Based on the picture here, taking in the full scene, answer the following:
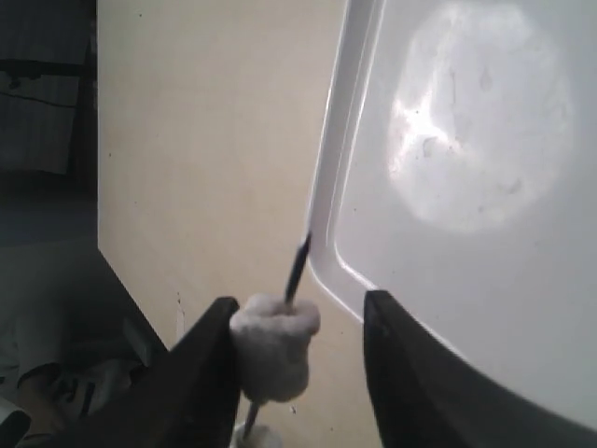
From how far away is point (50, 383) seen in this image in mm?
1058

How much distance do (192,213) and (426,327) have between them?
0.913 feet

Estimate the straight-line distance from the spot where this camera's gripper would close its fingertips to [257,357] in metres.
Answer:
0.021

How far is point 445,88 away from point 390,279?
0.091 m

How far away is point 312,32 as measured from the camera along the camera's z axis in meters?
0.267

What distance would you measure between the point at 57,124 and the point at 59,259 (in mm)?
575

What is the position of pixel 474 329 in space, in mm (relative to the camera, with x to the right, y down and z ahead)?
(71, 50, 185)

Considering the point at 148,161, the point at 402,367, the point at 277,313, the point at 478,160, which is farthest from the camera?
the point at 148,161

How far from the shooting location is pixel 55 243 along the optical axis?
1117 millimetres

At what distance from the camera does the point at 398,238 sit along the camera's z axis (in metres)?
0.215

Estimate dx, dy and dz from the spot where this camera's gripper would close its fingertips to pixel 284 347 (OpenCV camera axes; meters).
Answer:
(-0.004, -0.002, -0.019)

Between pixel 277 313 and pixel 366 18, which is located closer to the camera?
pixel 277 313

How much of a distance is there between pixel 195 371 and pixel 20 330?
1.228 metres

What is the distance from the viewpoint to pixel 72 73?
1.418 meters

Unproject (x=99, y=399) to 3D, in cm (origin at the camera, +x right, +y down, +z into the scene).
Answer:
(-43.2, 42.6, 101.6)

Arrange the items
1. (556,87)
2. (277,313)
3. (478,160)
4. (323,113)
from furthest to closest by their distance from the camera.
(323,113) → (478,160) → (556,87) → (277,313)

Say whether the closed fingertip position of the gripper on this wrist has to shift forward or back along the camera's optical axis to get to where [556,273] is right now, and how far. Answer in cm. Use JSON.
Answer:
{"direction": "forward", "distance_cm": 3.7}

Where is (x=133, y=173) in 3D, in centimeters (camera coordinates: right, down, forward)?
(-20.7, -4.0, 58.6)

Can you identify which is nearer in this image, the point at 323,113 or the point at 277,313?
the point at 277,313

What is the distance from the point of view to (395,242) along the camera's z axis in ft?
0.714

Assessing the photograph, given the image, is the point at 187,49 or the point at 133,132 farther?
the point at 133,132

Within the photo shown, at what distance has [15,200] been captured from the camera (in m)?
1.340

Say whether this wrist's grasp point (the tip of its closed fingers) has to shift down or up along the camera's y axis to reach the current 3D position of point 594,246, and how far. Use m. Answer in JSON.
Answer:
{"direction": "up", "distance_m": 0.020}

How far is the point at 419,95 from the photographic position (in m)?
0.203

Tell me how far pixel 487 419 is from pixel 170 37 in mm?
465

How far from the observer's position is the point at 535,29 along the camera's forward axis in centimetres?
16.1
